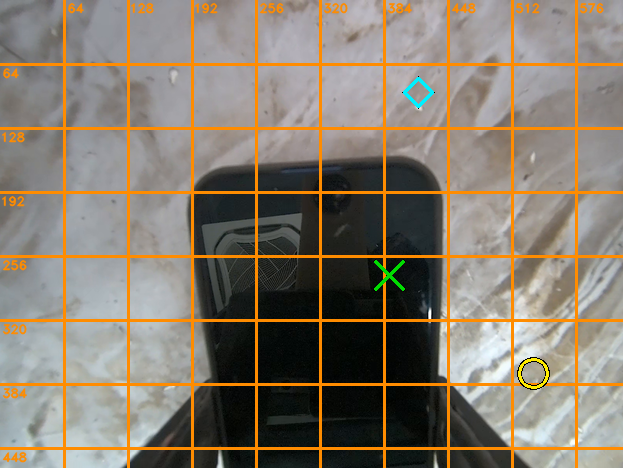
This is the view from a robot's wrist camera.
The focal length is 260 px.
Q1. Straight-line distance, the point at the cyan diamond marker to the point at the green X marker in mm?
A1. 54 millimetres

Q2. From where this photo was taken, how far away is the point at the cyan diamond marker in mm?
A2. 82 millimetres

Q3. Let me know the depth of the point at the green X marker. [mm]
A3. 79 millimetres

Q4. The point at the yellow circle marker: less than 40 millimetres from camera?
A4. nope

